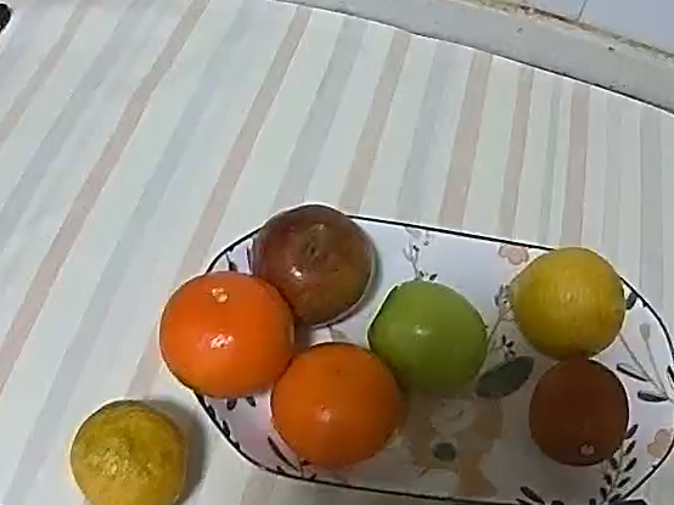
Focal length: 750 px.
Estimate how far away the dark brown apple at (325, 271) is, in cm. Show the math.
Actual size ≈ 6.2 cm
Opposite edges: (276, 215), (356, 305)
Size in the image = √((356 − 276)² + (305 − 215)²) = 120 px
Distance = focal length × actual size / size in the image = 750 × 6.2 / 120 = 38.8 cm
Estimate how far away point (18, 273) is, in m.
0.43
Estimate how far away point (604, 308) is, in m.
0.37
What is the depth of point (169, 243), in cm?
45.0
